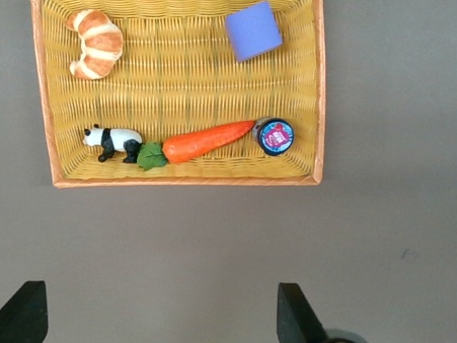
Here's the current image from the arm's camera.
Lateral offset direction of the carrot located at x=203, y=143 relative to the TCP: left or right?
right

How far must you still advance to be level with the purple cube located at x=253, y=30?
37.8 cm

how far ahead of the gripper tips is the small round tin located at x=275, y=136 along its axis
36.9 cm

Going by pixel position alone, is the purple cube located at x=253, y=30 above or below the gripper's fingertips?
above

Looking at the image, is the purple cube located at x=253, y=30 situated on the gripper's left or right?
right

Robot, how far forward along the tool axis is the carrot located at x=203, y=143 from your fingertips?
43.6 cm

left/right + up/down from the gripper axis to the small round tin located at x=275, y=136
right: 12.8 cm, up: 5.8 cm

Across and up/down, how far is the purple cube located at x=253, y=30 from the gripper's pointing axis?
right: 9.9 cm, up: 19.9 cm

